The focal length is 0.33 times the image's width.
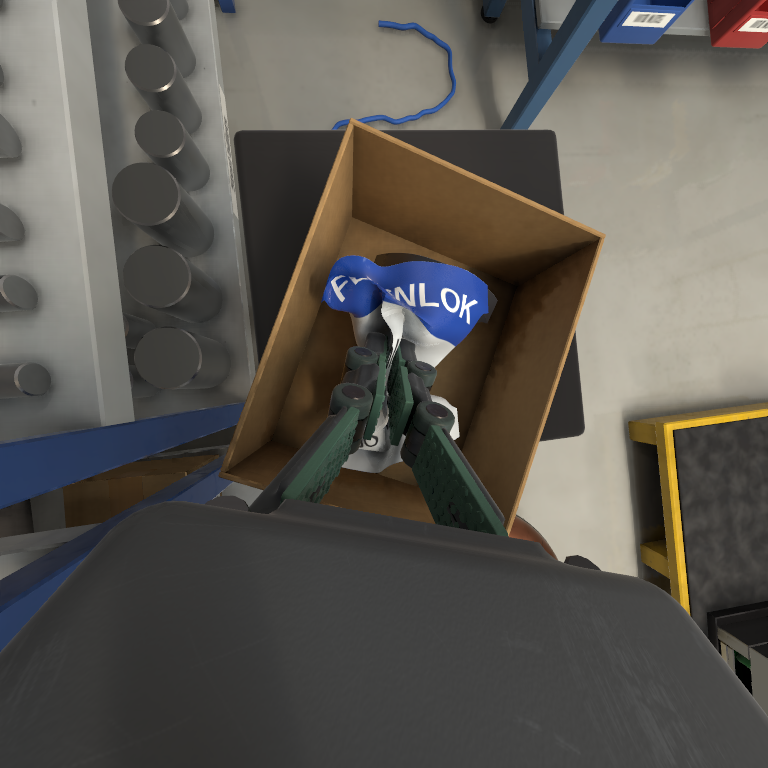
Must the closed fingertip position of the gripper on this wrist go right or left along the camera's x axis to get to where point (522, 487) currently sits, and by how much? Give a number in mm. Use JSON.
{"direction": "right", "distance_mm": 77}

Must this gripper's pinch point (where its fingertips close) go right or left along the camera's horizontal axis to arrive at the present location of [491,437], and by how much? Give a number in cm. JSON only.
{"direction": "right", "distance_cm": 7.7}

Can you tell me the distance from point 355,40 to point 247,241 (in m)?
1.03

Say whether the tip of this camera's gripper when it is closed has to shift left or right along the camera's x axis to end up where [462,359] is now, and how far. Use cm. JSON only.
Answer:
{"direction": "right", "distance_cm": 6.6}

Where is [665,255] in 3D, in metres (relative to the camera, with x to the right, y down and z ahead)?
(0.905, -0.413, 0.930)

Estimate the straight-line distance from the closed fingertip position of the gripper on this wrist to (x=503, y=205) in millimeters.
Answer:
119

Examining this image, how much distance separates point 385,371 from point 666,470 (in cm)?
105.2

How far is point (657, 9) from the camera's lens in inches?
23.97

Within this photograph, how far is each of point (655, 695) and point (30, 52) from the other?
46.5 centimetres

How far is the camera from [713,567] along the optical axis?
80.2cm

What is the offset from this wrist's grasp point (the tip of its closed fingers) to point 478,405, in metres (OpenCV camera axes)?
(0.080, 0.029, 0.079)

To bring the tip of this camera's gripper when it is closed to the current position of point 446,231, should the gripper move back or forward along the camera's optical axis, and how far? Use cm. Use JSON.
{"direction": "forward", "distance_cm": 4.5}

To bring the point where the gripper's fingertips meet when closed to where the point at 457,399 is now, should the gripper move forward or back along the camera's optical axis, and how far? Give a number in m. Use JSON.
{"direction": "forward", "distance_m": 0.080}

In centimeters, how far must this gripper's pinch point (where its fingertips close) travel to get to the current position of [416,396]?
4.8

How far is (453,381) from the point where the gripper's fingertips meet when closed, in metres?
0.10

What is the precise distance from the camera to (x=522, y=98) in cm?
72.0

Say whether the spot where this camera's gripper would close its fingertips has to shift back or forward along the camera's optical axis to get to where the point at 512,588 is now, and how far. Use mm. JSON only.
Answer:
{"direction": "back", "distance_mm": 127}

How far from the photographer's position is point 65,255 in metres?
0.23

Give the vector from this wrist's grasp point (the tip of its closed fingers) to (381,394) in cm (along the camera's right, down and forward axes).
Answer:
(-0.3, 1.5, -5.3)

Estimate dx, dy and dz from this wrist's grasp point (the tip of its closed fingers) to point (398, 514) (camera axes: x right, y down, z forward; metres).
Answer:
(0.007, 0.087, 0.000)
